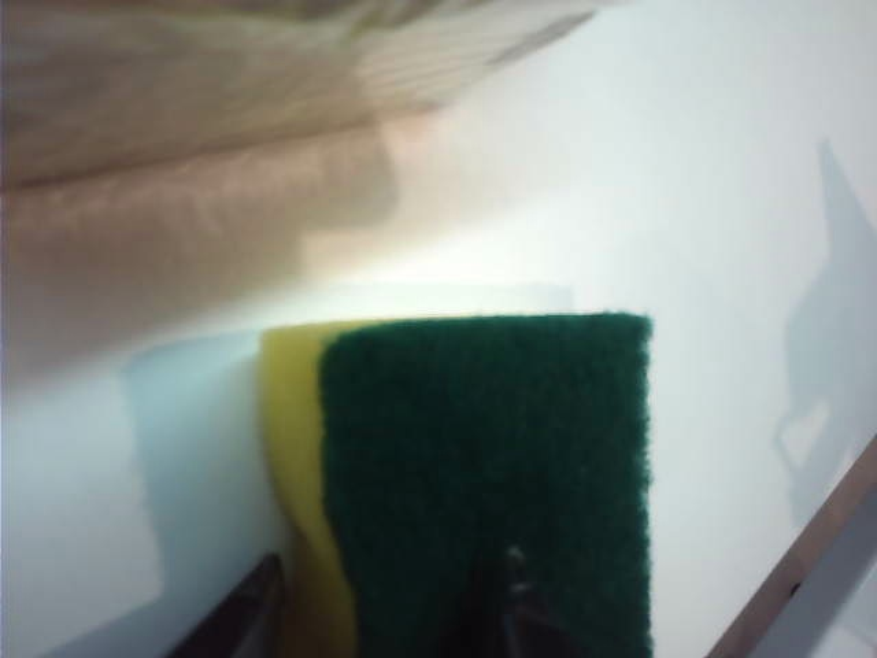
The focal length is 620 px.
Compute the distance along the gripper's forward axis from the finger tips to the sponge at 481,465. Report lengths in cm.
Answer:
0.5
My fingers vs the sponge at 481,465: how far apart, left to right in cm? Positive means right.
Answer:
+1.4
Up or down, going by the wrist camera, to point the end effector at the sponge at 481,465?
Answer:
up
